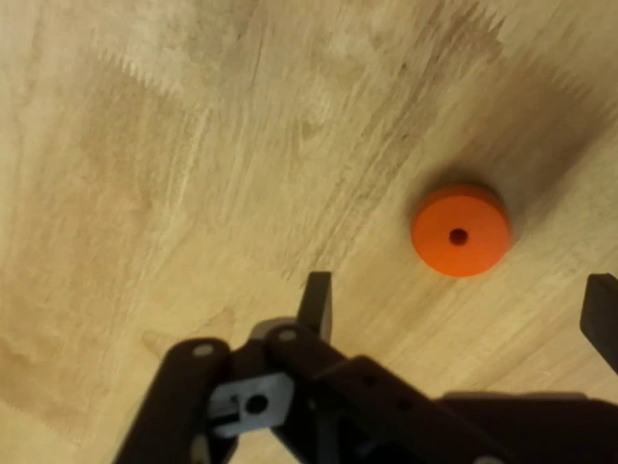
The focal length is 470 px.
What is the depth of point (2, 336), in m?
0.28
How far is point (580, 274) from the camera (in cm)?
18.7
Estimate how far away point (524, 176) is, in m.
0.17
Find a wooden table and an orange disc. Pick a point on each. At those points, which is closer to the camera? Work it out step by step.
Wooden table: pixel (148, 193), depth ≈ 20.7 cm
Orange disc: pixel (459, 258), depth ≈ 18.1 cm
Compare the depths: 18.1 < 20.7
Answer: orange disc
